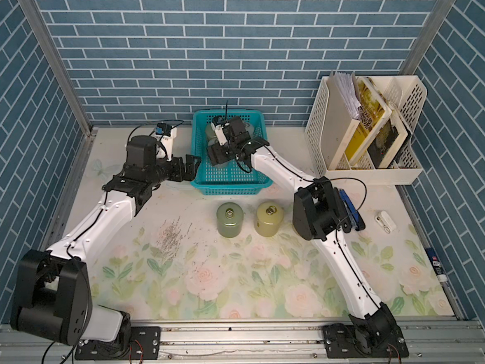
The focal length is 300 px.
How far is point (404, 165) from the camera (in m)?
1.099
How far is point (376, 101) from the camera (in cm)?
94.0
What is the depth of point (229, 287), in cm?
84.2
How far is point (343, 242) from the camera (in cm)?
68.7
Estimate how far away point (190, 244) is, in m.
0.921
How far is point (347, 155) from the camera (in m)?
1.046
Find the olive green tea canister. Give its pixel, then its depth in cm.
(268, 222), 88.7 cm
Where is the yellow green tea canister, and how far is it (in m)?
(229, 214), 0.884 m
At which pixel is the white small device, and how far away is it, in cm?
(383, 219), 94.4 cm
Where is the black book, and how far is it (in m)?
(385, 145), 1.003 m
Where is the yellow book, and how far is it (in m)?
(374, 110), 0.945 m
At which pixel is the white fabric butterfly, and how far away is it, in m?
(97, 165), 1.121 m
